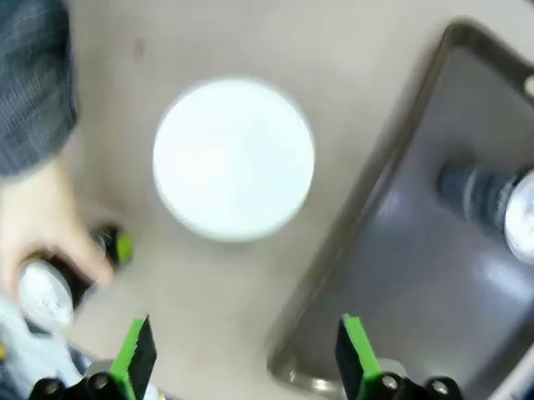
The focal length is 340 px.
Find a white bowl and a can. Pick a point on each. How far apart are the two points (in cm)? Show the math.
White bowl: at (233, 160), depth ≈ 22.8 cm
Can: at (52, 288), depth ≈ 20.7 cm
Gap in the image plane ≈ 15.4 cm
Depth gap = 22.8 - 20.7 = 2.1 cm
Total distance = √(gap in the image plane² + depth gap²) = √(15.4² + 2.1²) = 15.5 cm
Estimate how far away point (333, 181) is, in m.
0.271
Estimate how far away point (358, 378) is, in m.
0.100
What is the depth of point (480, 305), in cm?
28.3
